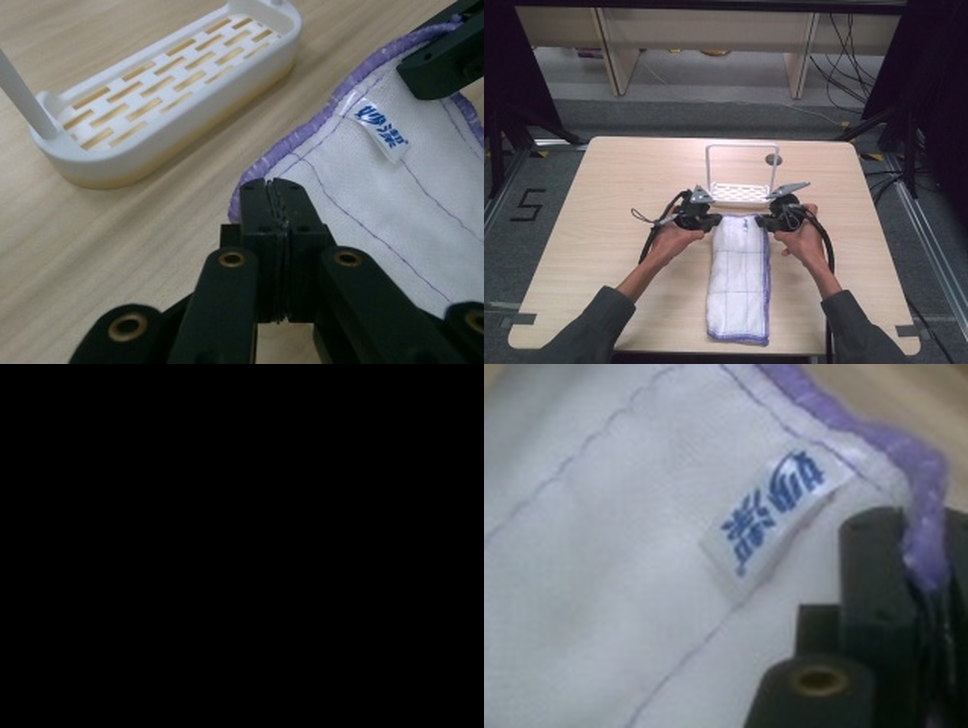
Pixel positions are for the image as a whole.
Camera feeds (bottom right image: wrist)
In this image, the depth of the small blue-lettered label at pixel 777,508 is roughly 10 centimetres.
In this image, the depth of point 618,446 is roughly 13 centimetres.
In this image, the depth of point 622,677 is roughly 12 centimetres.
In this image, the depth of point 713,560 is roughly 11 centimetres.
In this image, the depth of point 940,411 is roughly 17 centimetres.
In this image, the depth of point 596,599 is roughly 13 centimetres.
